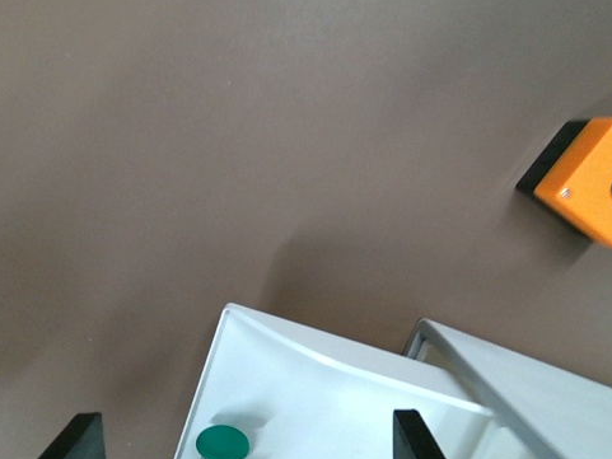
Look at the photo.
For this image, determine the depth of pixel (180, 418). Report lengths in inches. Depth: 17.7 in.
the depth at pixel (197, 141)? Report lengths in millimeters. Its depth is about 405 mm.
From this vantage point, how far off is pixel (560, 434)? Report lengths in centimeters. Close to 26.6 cm.
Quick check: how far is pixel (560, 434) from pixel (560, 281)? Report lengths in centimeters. Estimated: 21.4 cm.
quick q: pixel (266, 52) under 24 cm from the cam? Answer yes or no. No.
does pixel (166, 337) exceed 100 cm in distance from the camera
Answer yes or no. No.
